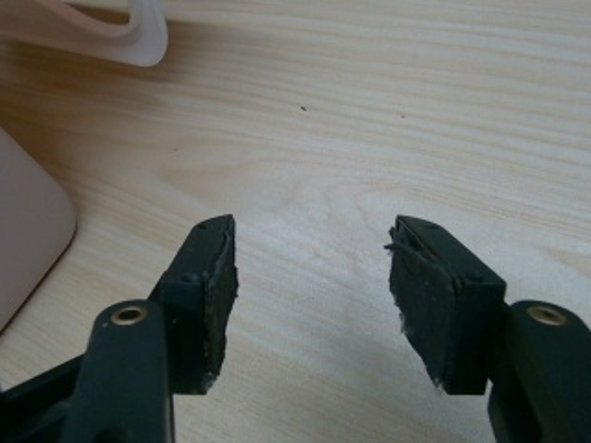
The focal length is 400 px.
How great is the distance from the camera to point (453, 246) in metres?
0.083

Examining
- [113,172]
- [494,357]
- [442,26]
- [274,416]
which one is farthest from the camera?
[442,26]

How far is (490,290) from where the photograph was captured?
7.0 centimetres

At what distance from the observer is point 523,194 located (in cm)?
15.6

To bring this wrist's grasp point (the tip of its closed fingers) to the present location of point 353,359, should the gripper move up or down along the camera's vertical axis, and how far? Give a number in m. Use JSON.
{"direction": "down", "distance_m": 0.039}

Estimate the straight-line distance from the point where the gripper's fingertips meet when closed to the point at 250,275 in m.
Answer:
0.048

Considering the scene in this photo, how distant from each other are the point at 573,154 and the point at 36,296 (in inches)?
8.81

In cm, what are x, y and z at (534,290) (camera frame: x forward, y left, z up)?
(13.7, -8.0, -2.3)

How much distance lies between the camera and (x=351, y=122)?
185 mm

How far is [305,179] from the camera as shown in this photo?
17.2cm

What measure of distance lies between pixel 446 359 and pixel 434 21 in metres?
0.197

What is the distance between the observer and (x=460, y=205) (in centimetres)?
15.7

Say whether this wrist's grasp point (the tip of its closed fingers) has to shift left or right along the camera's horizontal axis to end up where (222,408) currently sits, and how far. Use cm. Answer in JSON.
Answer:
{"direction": "left", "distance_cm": 2.8}

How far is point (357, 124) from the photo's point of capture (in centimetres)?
18.4

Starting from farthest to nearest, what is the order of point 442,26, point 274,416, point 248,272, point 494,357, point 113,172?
point 442,26 → point 113,172 → point 248,272 → point 274,416 → point 494,357

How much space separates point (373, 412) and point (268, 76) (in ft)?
0.538

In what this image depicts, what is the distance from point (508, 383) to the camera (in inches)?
2.66

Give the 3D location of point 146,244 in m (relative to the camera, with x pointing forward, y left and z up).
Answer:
(0.166, 0.063, -0.010)

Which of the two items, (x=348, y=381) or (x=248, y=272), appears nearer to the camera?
(x=348, y=381)

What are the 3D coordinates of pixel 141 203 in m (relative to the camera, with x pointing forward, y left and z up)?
(0.177, 0.069, 0.008)

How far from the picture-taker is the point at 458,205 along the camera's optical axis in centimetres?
15.7

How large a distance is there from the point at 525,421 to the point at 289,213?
11.4 centimetres

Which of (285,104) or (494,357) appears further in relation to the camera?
(285,104)

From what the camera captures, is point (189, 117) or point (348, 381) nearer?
point (348, 381)

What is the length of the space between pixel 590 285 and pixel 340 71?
0.140 metres

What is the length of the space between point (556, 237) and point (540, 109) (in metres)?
0.062

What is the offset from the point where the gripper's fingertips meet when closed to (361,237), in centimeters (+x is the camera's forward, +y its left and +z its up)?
(4.3, -2.1, 0.0)
